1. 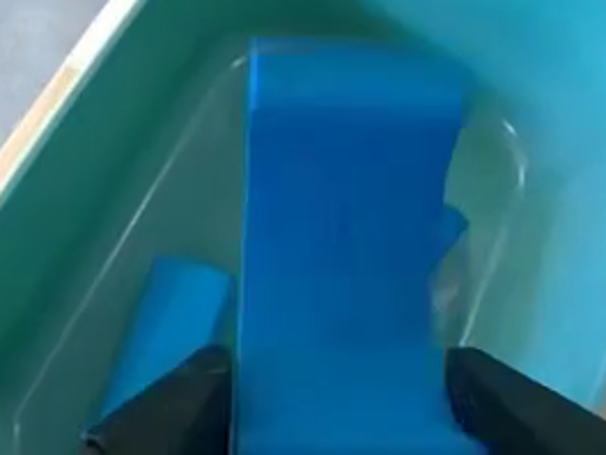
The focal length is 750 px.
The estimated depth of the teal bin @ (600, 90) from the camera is 8.1 inches.
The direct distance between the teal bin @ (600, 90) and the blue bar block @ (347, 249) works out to 5.3 inches.
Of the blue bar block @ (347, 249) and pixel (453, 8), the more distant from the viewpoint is pixel (453, 8).
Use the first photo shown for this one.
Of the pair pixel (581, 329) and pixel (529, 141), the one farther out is pixel (529, 141).
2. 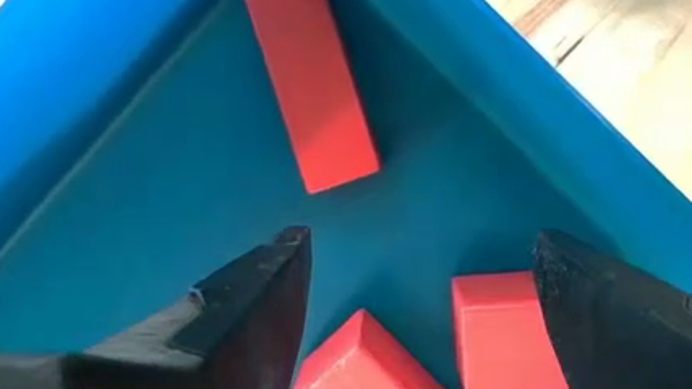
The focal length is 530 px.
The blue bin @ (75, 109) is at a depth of 6.6 inches.
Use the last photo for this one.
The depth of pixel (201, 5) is 6.7 inches.
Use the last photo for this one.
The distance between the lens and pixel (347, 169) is 6.3 inches.
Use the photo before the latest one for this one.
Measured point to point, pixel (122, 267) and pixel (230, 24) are 3.4 inches apart.
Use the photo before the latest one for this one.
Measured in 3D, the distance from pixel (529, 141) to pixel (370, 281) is 6.1 inches.
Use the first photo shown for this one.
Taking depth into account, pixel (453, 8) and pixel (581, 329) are 4.3 inches apart.
